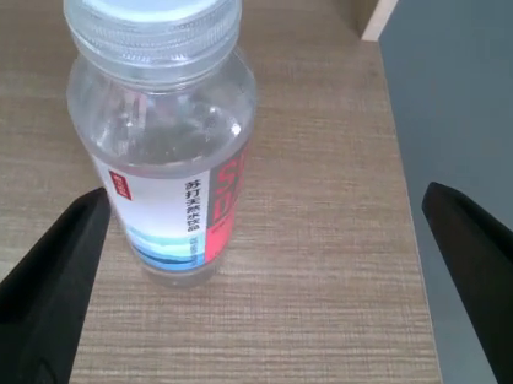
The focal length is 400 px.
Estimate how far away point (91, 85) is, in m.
0.106
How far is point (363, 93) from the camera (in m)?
0.321
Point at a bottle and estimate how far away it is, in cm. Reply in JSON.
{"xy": [162, 85], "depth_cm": 9.5}
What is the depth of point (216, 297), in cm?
24.8
